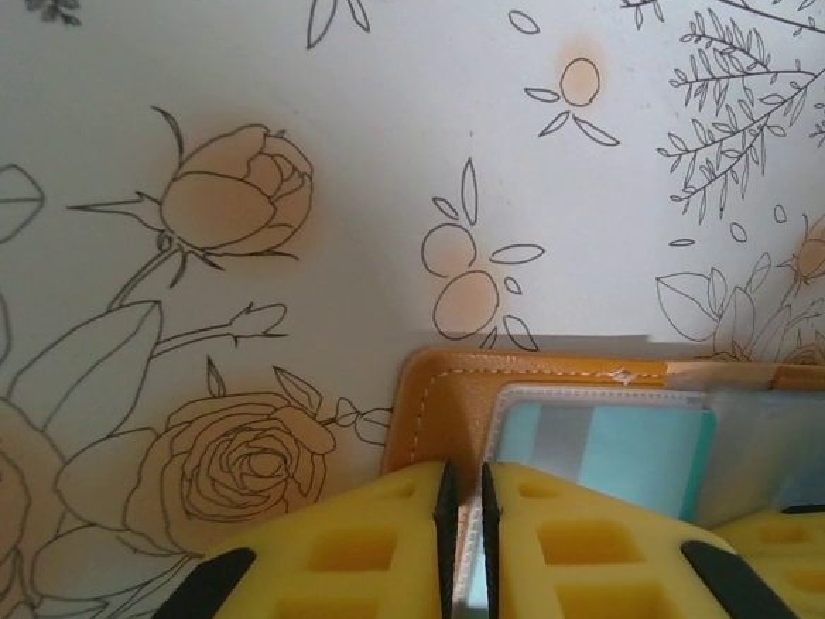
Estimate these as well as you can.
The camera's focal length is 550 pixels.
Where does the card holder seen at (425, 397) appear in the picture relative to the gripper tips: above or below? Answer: above
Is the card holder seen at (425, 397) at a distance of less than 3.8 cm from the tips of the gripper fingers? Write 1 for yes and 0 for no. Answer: 1
